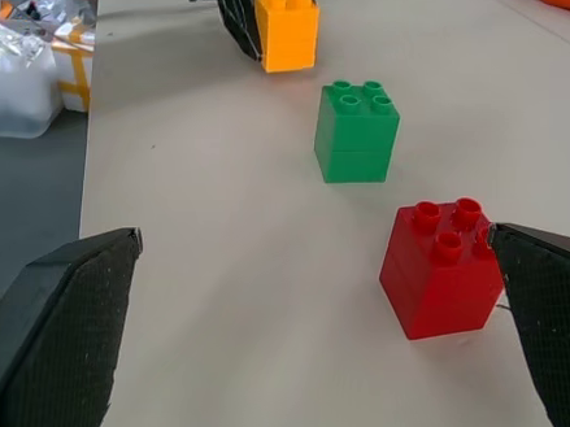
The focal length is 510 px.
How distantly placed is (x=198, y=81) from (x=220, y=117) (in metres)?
0.048

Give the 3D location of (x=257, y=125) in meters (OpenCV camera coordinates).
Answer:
(-0.015, -0.050, 0.289)

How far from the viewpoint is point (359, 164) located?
0.246 m

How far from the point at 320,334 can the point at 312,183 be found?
0.294 feet

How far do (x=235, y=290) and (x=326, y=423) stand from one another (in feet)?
0.198

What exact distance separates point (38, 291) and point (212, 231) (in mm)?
149

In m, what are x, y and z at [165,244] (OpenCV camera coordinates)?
(-0.049, 0.013, 0.211)

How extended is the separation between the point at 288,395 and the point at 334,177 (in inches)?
4.60

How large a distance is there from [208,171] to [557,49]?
1.112ft

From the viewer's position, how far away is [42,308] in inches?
2.63

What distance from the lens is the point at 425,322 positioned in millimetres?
177

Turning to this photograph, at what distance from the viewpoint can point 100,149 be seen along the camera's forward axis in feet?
0.853

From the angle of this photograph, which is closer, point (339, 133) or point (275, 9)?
point (339, 133)

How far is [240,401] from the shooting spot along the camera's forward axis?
0.524 feet

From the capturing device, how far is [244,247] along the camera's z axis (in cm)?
21.2

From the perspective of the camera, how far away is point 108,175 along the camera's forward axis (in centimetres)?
24.4

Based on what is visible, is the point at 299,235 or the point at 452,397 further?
the point at 299,235

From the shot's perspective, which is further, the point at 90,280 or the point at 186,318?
the point at 186,318

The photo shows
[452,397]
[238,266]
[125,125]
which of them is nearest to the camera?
[452,397]

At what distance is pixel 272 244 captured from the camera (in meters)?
0.215

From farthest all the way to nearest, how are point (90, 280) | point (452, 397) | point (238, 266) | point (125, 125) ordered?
point (125, 125)
point (238, 266)
point (452, 397)
point (90, 280)

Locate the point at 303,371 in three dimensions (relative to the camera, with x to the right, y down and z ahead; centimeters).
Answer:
(0.6, 5.2, 16.9)

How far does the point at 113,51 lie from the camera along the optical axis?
1.150 feet
